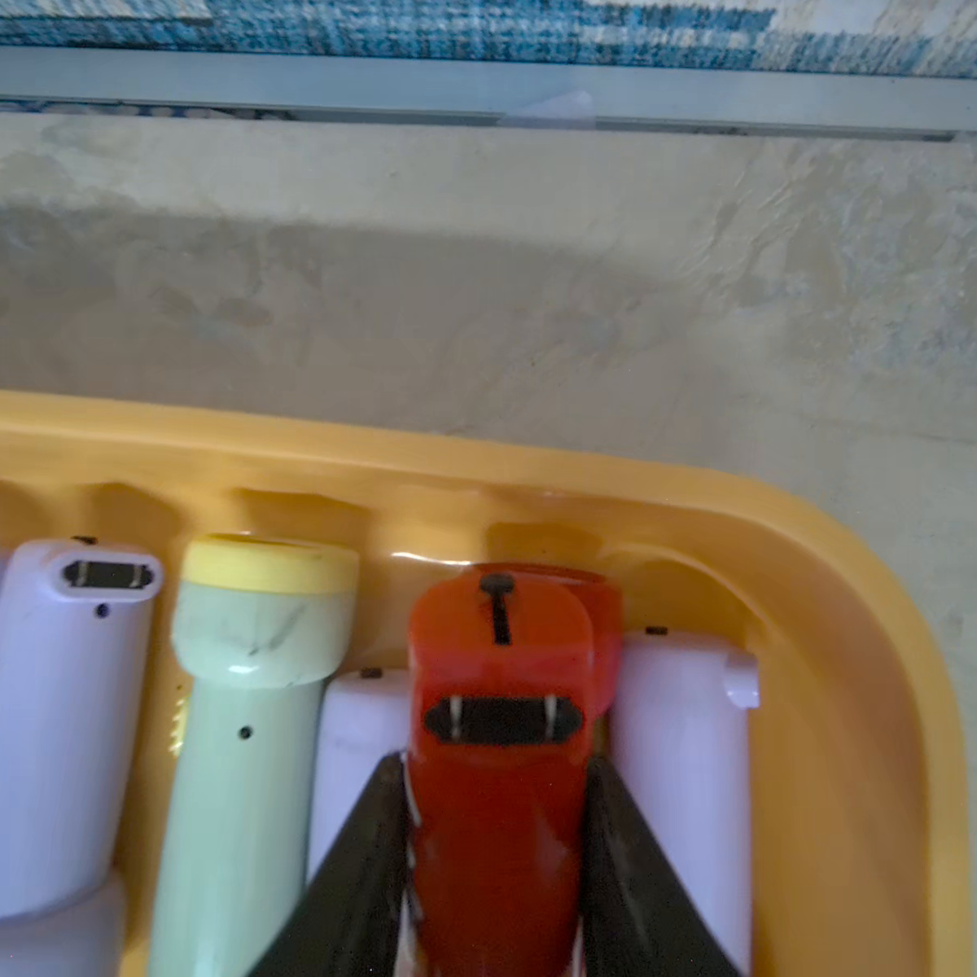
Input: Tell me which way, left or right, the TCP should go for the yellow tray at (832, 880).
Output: Right.
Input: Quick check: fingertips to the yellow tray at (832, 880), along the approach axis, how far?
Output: 0.015 metres.
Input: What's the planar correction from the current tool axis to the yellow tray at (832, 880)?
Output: Right by 0.080 metres, down by 0.049 metres.
